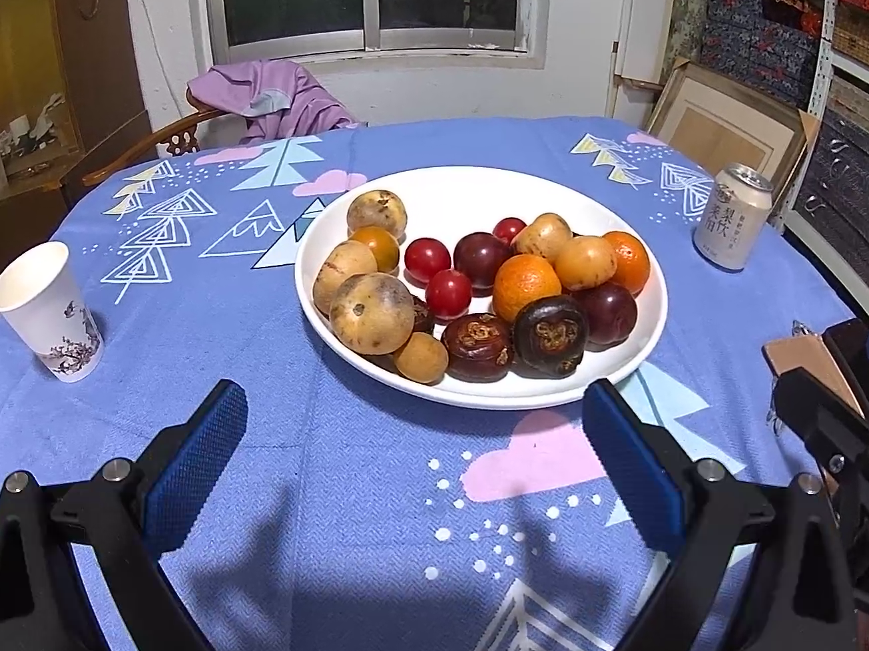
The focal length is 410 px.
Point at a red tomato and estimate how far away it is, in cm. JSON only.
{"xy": [425, 256], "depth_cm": 27.4}
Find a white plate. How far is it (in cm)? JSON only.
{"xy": [454, 202], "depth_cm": 36.2}
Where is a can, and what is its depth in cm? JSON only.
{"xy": [739, 205], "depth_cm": 27.2}
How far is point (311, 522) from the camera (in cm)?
16.4
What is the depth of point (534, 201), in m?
0.355
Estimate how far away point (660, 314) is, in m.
0.220
